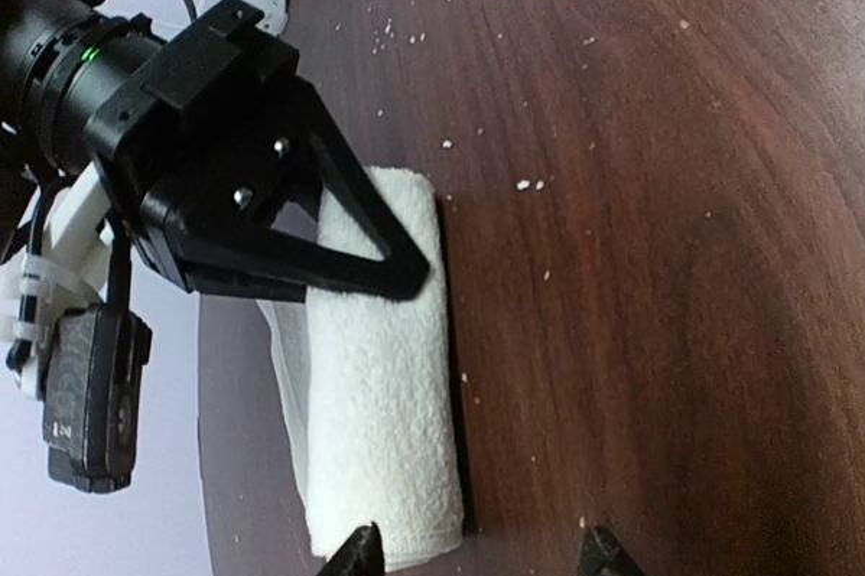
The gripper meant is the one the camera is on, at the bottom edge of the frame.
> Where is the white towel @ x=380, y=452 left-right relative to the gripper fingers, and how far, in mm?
left: 28 millimeters
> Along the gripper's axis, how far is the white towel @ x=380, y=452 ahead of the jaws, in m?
0.037 meters
